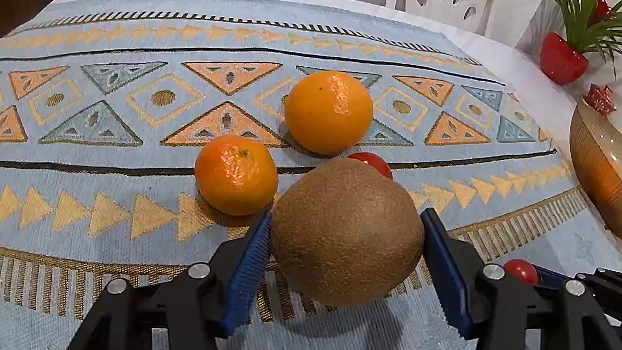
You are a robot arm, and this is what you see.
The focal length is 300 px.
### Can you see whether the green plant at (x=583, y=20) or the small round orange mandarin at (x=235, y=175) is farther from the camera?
green plant

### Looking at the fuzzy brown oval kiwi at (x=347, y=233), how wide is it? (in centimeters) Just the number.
5.6

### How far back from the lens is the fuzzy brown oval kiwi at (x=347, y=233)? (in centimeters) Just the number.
9.3

